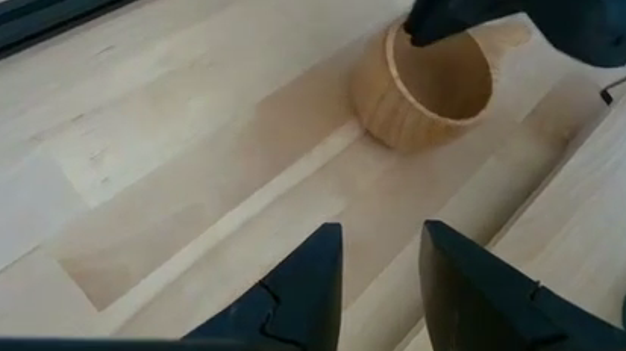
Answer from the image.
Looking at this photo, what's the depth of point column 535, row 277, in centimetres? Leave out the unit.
33.1
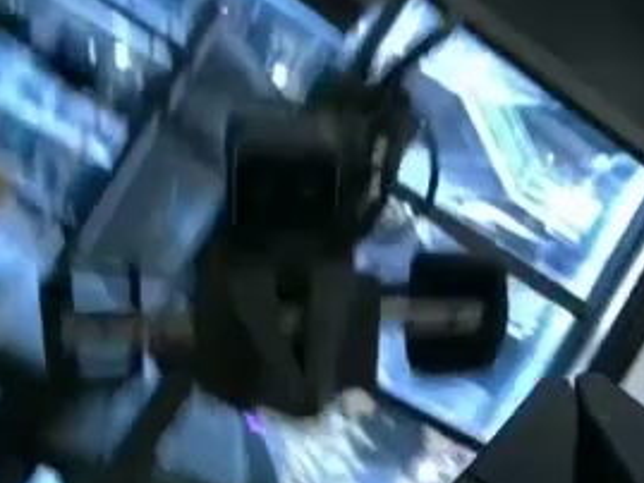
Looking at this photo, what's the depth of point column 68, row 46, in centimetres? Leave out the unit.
129.1
